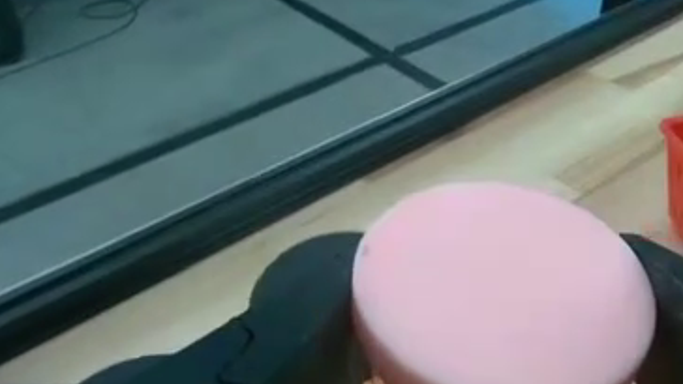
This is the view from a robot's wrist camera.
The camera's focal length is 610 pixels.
Please identify which of point (154, 107) and point (74, 36) is nearest the camera.
1) point (74, 36) 2) point (154, 107)
2
Which is farther from the spot the photo was taken from, point (109, 128) or point (316, 42)?
1) point (316, 42) 2) point (109, 128)
1
Need the closer of point (62, 240) and point (490, 17) to the camera.
1) point (62, 240) 2) point (490, 17)
1
Could you estimate how far point (98, 118) is from the camera?
1) 3.6 meters 2) 2.1 meters
2
dist point (490, 17) to point (98, 118)?
1) 3.0 meters 2) 1.5 meters
2
